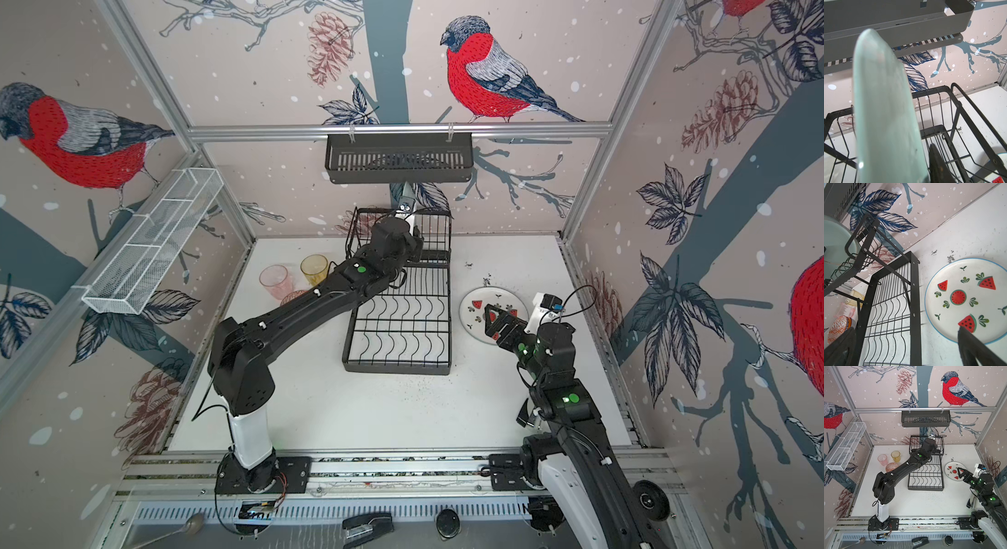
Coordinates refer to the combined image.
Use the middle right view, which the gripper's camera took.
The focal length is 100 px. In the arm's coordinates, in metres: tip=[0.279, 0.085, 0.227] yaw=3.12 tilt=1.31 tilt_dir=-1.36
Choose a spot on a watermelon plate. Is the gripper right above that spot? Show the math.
Watermelon plate: at (973, 300)
Spot straight below the gripper: (971, 356)
Offset right in the image ≈ 0.049 m
Offset up in the image ≈ 0.095 m
Image right, in the arm's axes = (cos(yaw), sin(yaw)) = (cos(3.12), sin(3.12)) = (-1.000, 0.022)
Image up, in the arm's axes = (-sin(yaw), cos(yaw)) = (-0.022, -1.000)
Move = offset right × image right + offset up × image up = 0.049 × (-1.000, 0.022) + 0.095 × (-0.022, -1.000) = (-0.051, -0.094) m
Goal = tip + move = (0.279, 0.085) + (-0.051, -0.094) = (0.228, -0.009) m
Length of the move = √((-0.051)² + (-0.094)²) = 0.107 m
Lined up (within 0.02 m)? 0.107 ≥ 0.02, so no
